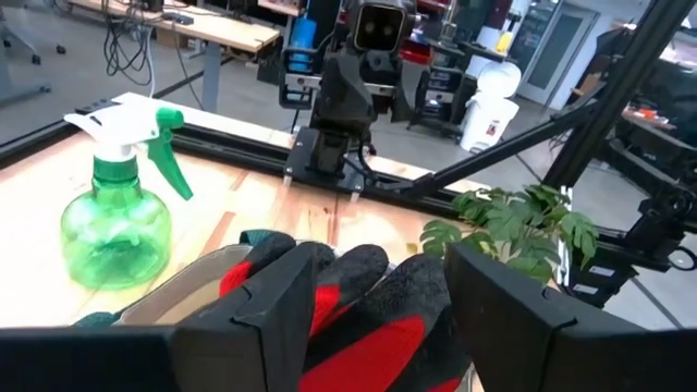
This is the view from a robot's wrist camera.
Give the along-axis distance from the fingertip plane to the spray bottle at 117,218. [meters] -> Approx. 0.173 m
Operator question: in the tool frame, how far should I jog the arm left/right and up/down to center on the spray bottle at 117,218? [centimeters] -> Left by 20.7 cm; down by 6.0 cm
